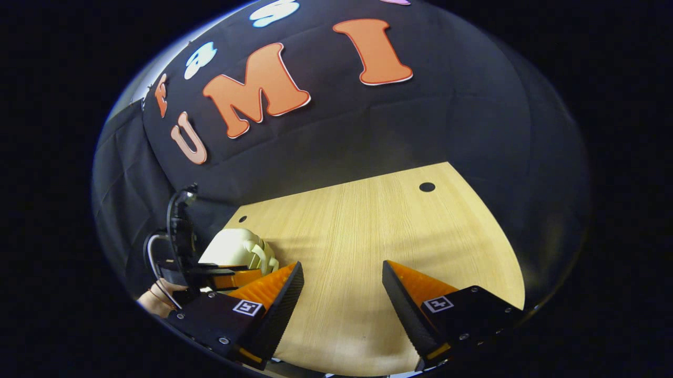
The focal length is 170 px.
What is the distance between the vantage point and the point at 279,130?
0.508m

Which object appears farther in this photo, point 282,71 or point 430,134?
point 430,134

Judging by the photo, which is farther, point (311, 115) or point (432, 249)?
point (311, 115)

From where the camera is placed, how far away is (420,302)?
7.4 cm

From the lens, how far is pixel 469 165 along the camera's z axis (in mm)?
513

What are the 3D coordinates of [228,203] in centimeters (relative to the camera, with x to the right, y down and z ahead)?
(-62.1, 6.5, 83.2)

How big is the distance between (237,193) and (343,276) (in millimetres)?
705

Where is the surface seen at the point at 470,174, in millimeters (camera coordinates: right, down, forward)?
(553, -94, 534)

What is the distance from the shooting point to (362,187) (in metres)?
0.605

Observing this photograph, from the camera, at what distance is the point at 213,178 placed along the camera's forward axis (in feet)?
2.275

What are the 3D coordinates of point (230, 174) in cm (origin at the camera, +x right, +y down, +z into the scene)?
(-49.4, -10.5, 66.7)

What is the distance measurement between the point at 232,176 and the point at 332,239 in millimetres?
577

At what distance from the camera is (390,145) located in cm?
52.0

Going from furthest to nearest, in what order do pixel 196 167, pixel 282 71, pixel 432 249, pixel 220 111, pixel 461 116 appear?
pixel 196 167, pixel 220 111, pixel 461 116, pixel 282 71, pixel 432 249

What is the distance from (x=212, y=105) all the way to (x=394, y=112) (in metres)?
0.644

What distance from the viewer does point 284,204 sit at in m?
0.701

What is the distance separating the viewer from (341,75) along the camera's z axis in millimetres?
364

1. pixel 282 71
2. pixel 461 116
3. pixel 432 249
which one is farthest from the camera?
pixel 461 116

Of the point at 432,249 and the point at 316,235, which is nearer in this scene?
the point at 432,249

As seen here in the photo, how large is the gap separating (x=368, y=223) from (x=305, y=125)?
1.287 ft

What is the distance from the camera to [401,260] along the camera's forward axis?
1.058ft

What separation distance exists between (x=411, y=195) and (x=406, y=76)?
1.343 feet

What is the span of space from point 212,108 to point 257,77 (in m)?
0.239
